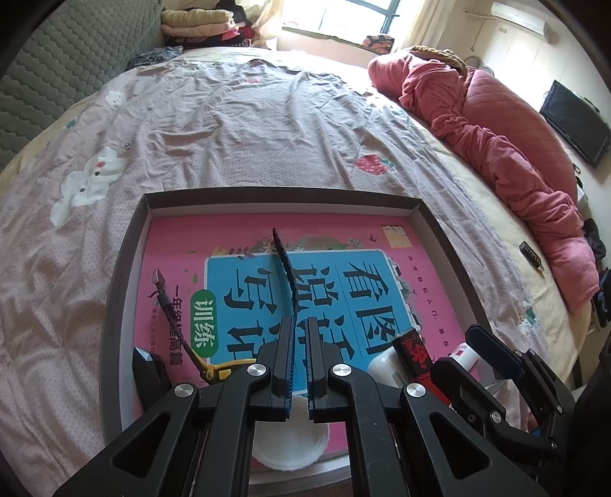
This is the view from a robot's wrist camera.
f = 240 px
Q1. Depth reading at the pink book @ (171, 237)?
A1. In this image, the depth of the pink book @ (171, 237) is roughly 18.6 cm.

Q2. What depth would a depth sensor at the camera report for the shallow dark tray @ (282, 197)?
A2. The estimated depth of the shallow dark tray @ (282, 197) from the camera is 21.7 cm.

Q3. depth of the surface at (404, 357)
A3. The surface at (404, 357) has a depth from the camera of 13.8 cm.

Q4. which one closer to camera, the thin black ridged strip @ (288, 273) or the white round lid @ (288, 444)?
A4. When the thin black ridged strip @ (288, 273) and the white round lid @ (288, 444) are compared by distance to the camera, the closer is the white round lid.

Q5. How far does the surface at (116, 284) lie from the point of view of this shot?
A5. In camera coordinates, the surface at (116, 284) has a depth of 12.7 cm.

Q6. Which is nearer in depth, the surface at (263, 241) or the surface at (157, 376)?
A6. Looking at the surface at (263, 241) and the surface at (157, 376), the camera sits closer to the surface at (157, 376).

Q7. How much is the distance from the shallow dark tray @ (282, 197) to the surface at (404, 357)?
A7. The distance of the shallow dark tray @ (282, 197) from the surface at (404, 357) is about 17.1 cm.

